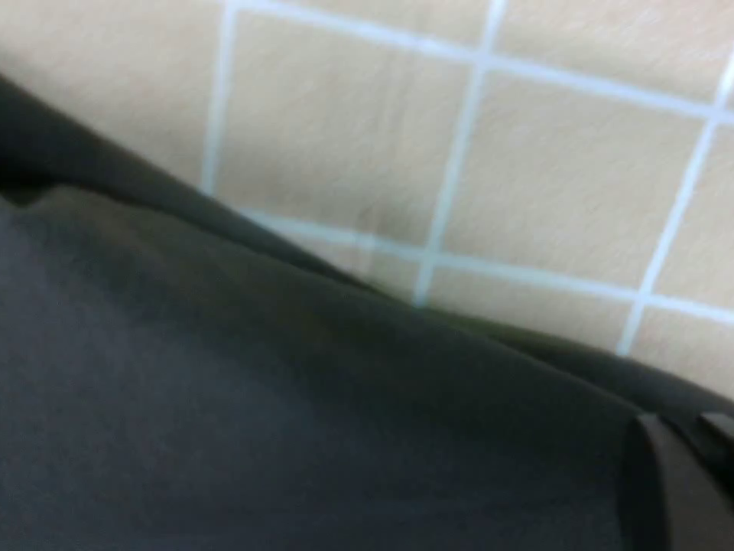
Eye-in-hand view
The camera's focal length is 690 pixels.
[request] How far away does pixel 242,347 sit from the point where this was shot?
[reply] ~14 cm
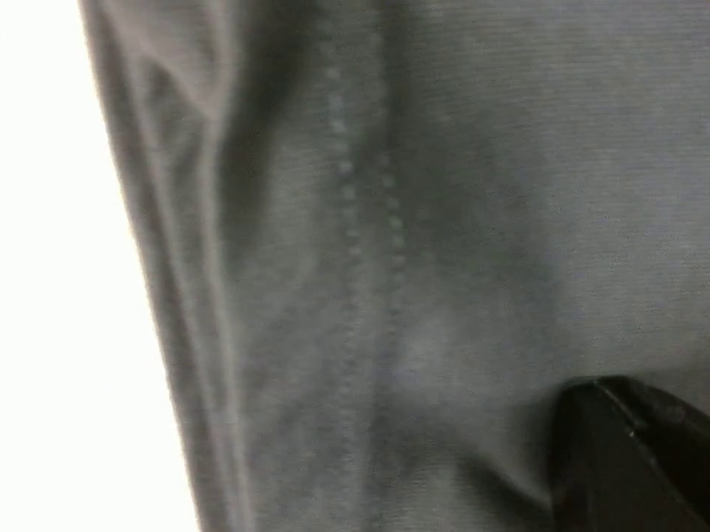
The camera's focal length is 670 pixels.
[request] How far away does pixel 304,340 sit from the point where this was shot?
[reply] ~11 cm
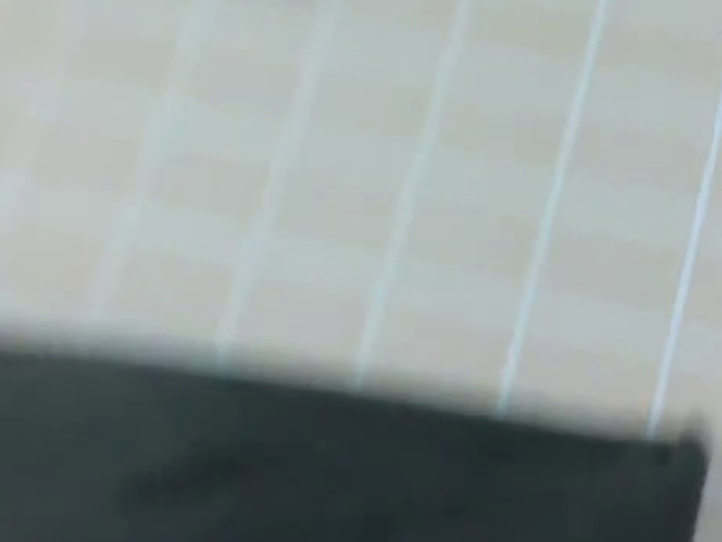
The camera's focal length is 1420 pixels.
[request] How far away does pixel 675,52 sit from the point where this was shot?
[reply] ~49 cm
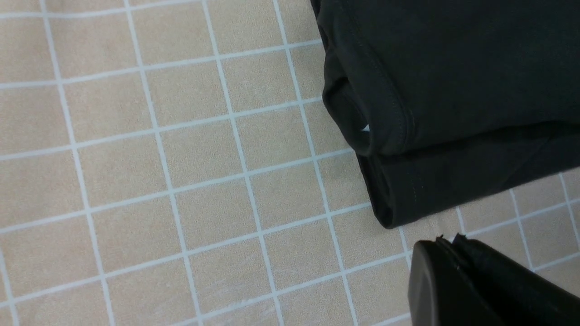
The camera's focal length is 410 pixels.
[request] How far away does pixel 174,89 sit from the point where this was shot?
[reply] ~26 cm
